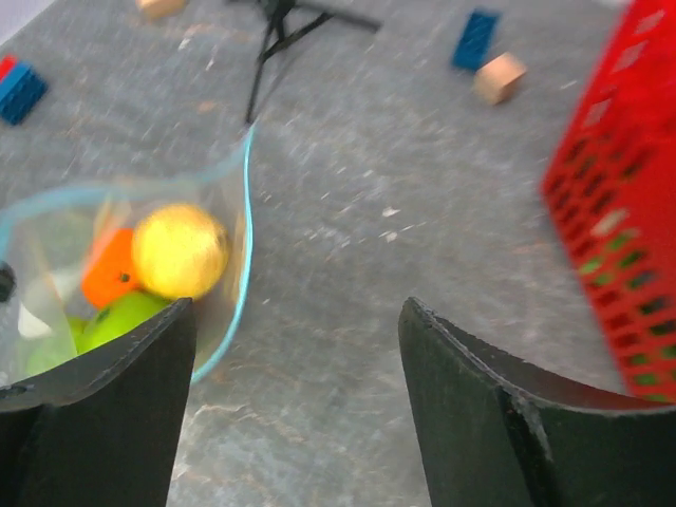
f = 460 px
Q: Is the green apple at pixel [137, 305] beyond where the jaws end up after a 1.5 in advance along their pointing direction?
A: yes
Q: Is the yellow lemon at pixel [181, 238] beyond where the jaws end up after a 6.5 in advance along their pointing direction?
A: no
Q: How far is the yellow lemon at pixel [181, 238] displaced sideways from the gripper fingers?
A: 8 cm to the left
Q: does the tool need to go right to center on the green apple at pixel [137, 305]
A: no
